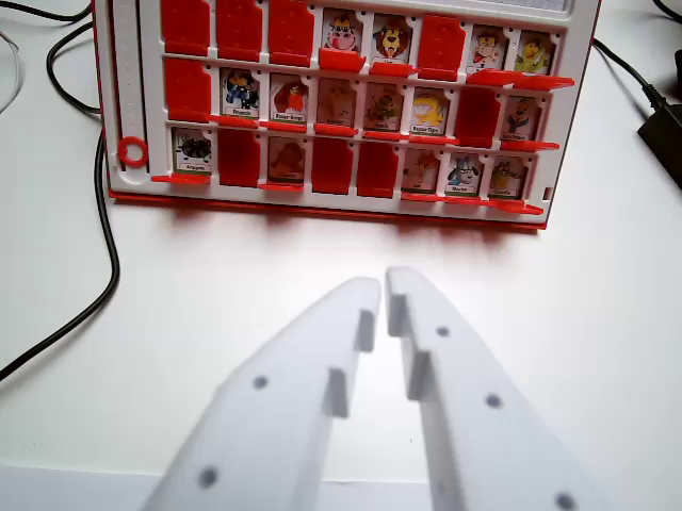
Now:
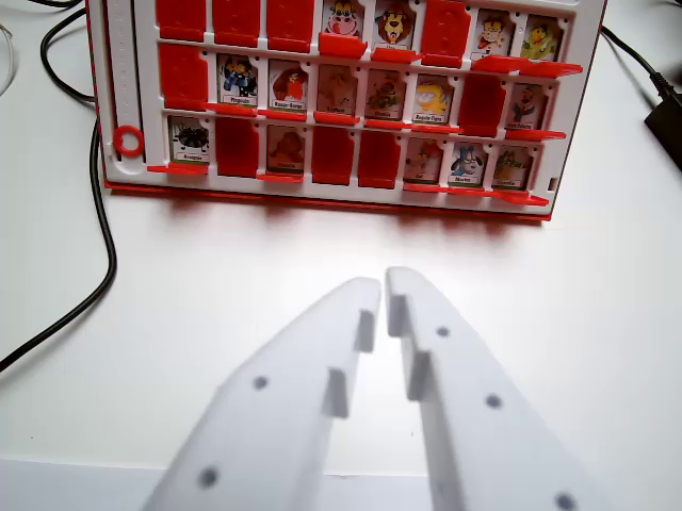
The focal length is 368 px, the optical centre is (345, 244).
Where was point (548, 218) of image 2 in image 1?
[543, 227]
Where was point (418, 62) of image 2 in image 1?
[415, 76]
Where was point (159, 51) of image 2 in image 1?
[163, 65]
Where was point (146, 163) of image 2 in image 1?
[150, 173]
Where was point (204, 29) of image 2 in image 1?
[207, 44]
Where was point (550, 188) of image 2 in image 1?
[545, 198]
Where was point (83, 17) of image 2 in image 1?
[90, 31]
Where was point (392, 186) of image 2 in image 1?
[391, 196]
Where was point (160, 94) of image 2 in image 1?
[164, 106]
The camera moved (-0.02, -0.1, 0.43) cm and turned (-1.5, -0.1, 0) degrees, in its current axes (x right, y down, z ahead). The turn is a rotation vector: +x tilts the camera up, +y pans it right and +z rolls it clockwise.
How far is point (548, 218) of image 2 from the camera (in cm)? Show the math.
In image 1: (543, 227)
Lens distortion: small
With the camera's turn undone = (543, 227) rotated by (1.5, 0.1, 0) degrees = (544, 217)
Shift in x = 544 − 548 = -4 px, too small to triangulate
Depth ≈ 26.4 cm
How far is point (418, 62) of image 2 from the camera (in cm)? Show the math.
In image 1: (415, 76)
Lens distortion: small
With the camera's turn undone = (415, 76) rotated by (1.5, 0.1, 0) degrees = (417, 64)
Shift in y = 64 − 62 = 2 px, too small to triangulate
Depth ≈ 22.9 cm
